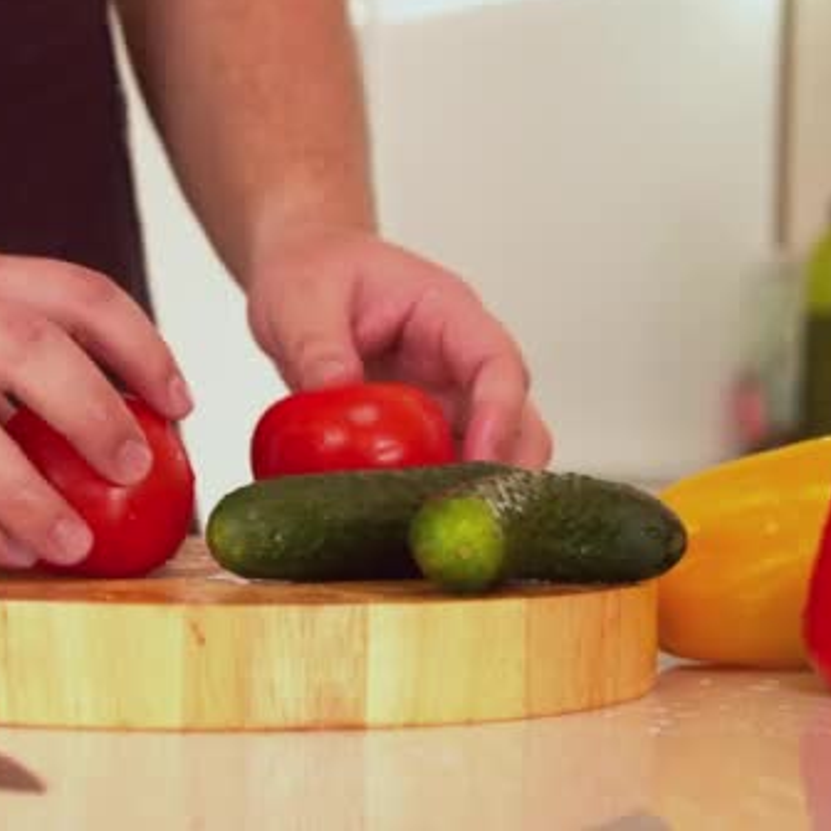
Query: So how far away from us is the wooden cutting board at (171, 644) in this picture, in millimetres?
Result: The camera is 1051 mm from the wooden cutting board at (171, 644).
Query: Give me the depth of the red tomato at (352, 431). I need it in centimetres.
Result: It's roughly 127.7 cm from the lens.
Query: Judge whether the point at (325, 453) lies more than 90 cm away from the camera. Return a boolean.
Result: True
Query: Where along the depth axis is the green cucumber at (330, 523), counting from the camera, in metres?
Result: Around 1.131 m.
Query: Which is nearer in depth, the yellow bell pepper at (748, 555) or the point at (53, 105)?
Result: Pretty sure it's the yellow bell pepper at (748, 555).
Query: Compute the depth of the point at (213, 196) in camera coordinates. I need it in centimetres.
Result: The point at (213, 196) sits about 156.5 cm away.
